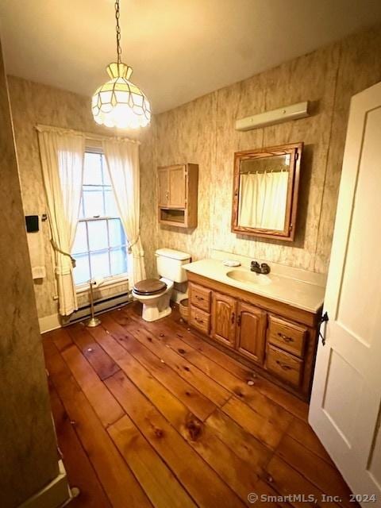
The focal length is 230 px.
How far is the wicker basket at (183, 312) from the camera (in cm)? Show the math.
Edge pixels: (185, 298), (186, 322)
True size ≈ 30.9 cm
Apparent size = √((186 − 185)² + (322 − 298)²) = 24 px
Distance = focal length × true size ÷ apparent size = 230 × 30.9 ÷ 24 = 296.1 cm
